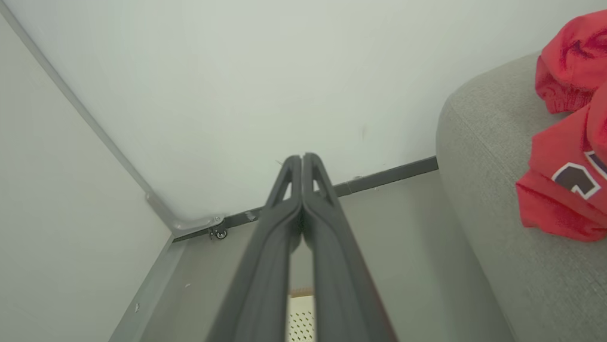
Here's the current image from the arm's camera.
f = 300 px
- For this image, determine the depth of the point at (554, 166). No need to be exact.
- The depth of the point at (554, 166) is 10 in.
- For this image, determine the depth of the point at (52, 197). No need to be exact.
- The depth of the point at (52, 197) is 29 in.
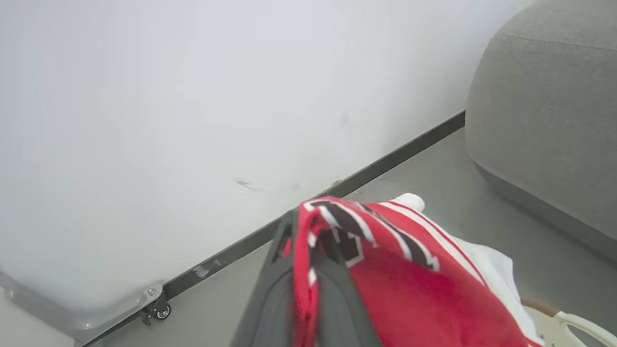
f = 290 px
- For this image, determine the depth of the point at (140, 38). No need to be exact.
- The depth of the point at (140, 38) is 19 in.
- For this image, determine the depth of the point at (152, 96). No need to be exact.
- The depth of the point at (152, 96) is 20 in.
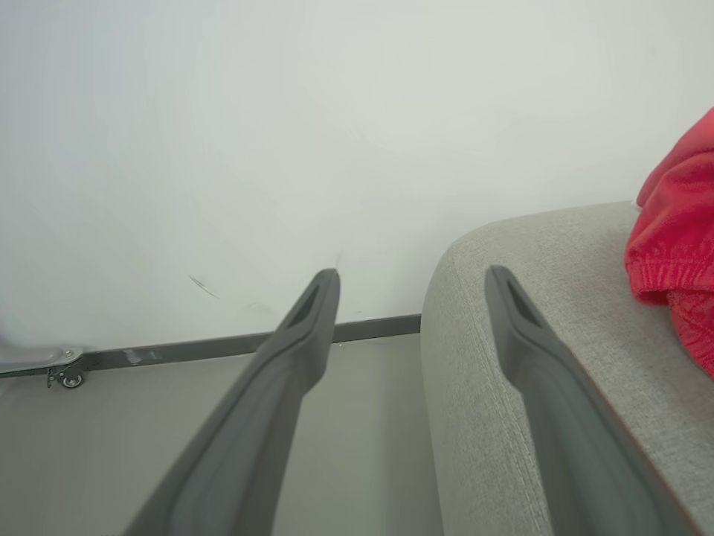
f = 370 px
- For this image, determine the depth of the point at (410, 140). No need to be exact.
- The depth of the point at (410, 140) is 24 in.
- For this image, determine the depth of the point at (120, 46). No need to be exact.
- The depth of the point at (120, 46) is 22 in.
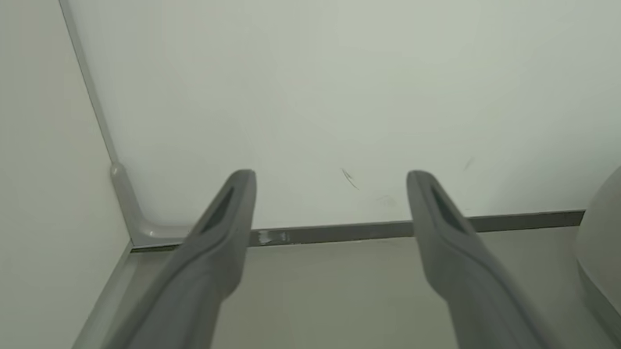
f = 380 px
- For this image, determine the depth of the point at (504, 254). No need to be exact.
- The depth of the point at (504, 254) is 34 in.
- For this image, determine the depth of the point at (402, 65). No need to be exact.
- The depth of the point at (402, 65) is 29 in.
